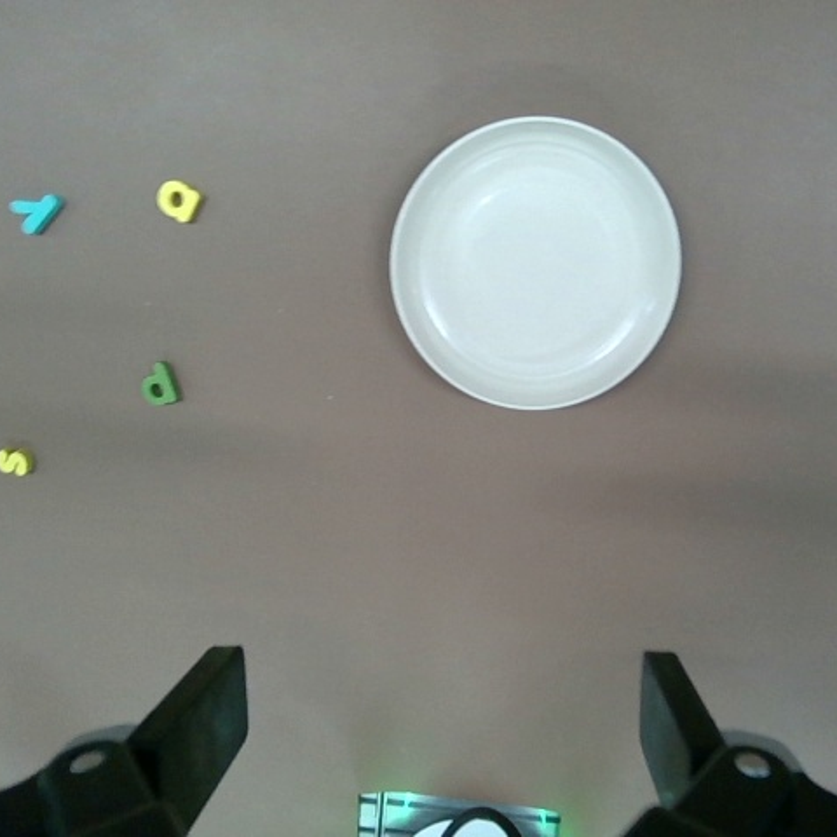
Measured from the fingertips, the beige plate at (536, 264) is 362 mm away.
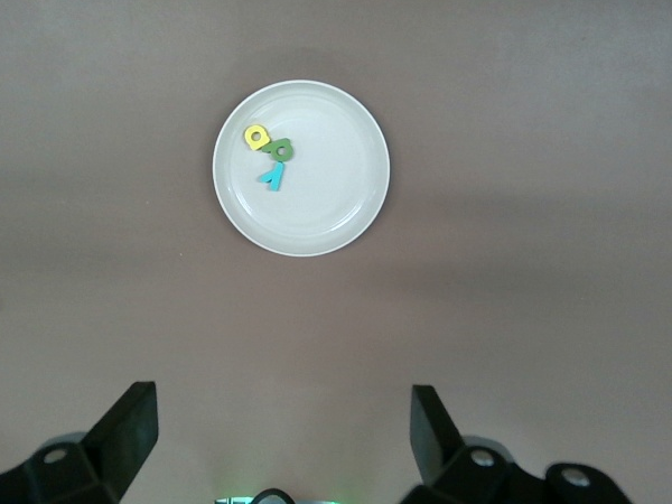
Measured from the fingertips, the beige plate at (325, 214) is 366 mm away.
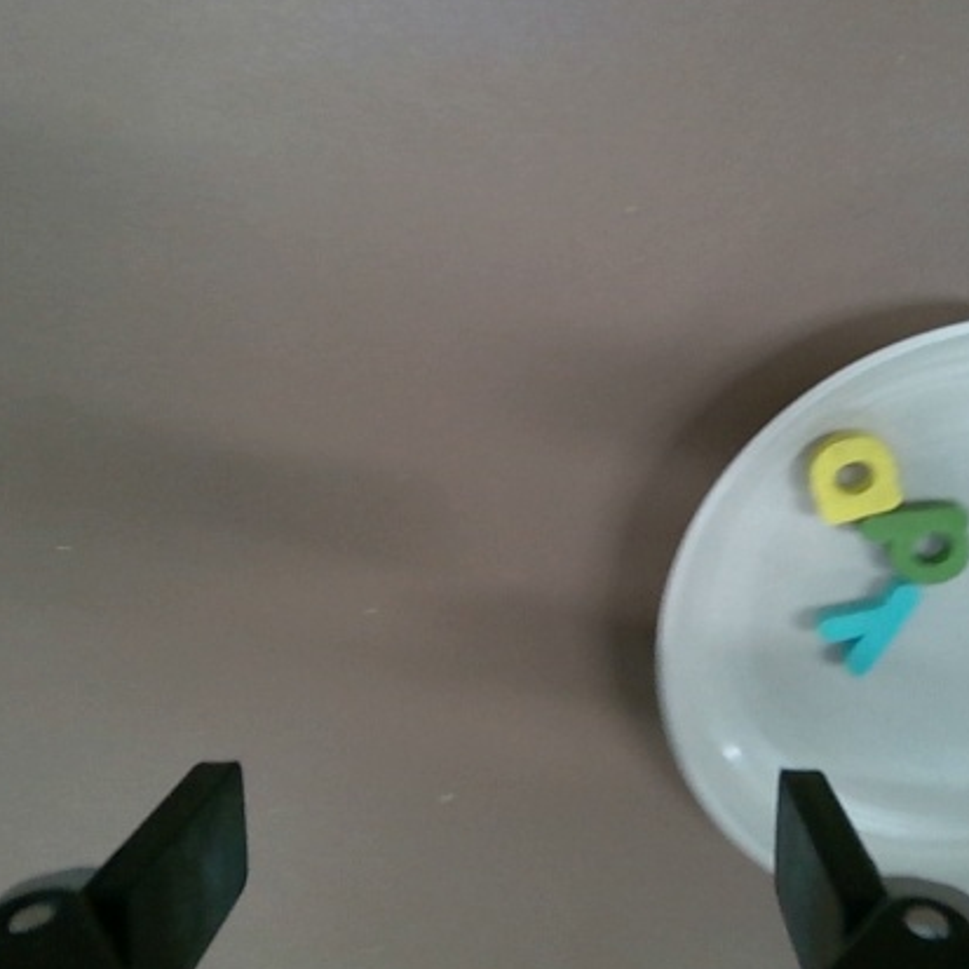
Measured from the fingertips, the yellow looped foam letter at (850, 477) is 148 mm away.
